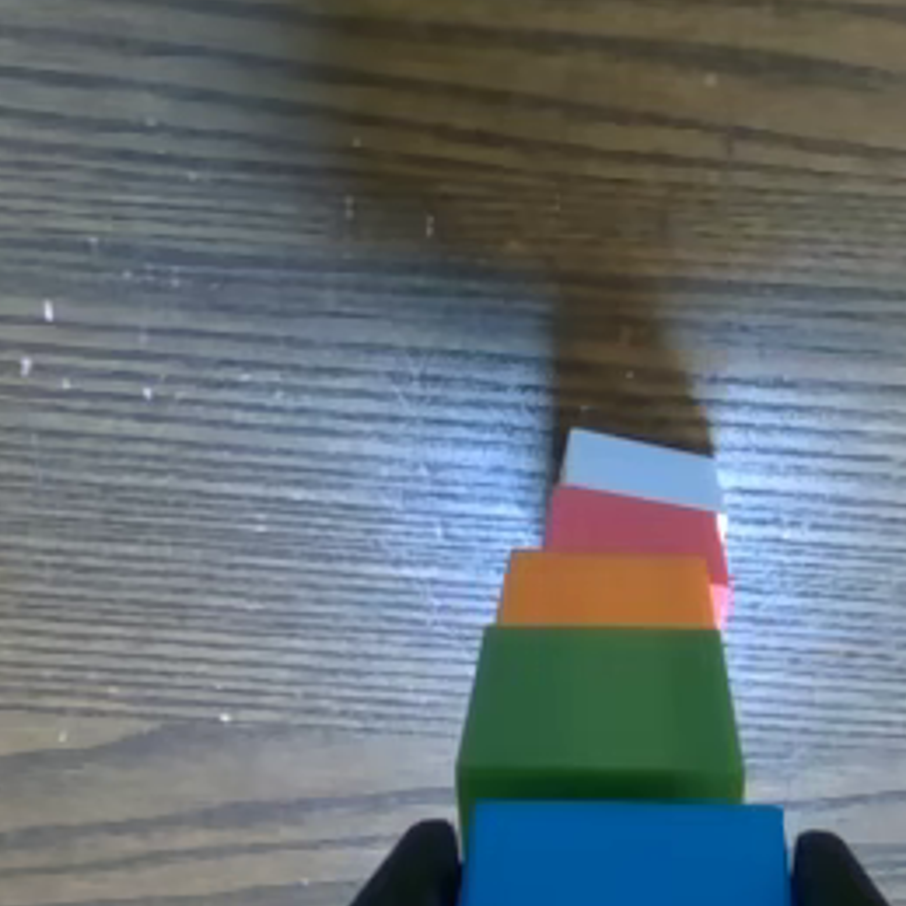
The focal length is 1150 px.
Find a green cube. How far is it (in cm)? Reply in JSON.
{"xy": [603, 701], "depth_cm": 11.0}
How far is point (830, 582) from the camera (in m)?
0.209
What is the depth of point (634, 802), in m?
0.094
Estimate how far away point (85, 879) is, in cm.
23.7
